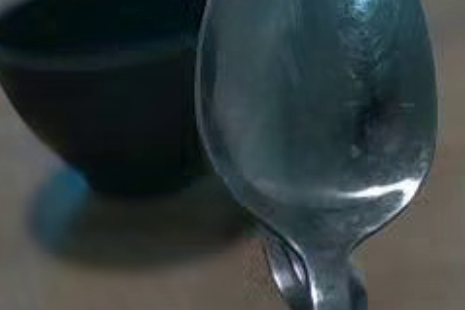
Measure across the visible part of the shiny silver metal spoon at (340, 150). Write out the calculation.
True size ≈ 3.6 cm
Endpoints: (211, 158), (433, 145)
Size in the image = √((433 − 211)² + (158 − 145)²) = 222 px
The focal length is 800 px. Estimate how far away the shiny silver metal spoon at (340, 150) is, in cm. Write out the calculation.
Distance = focal length × true size / size in the image = 800 × 3.6 / 222 = 13.0 cm
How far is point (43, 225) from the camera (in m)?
0.299
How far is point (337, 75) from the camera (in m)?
0.126
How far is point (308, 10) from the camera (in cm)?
12.8
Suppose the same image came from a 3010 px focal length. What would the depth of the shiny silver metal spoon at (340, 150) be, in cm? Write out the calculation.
Distance = focal length × true size / size in the image = 3010 × 3.6 / 222 = 48.8 cm
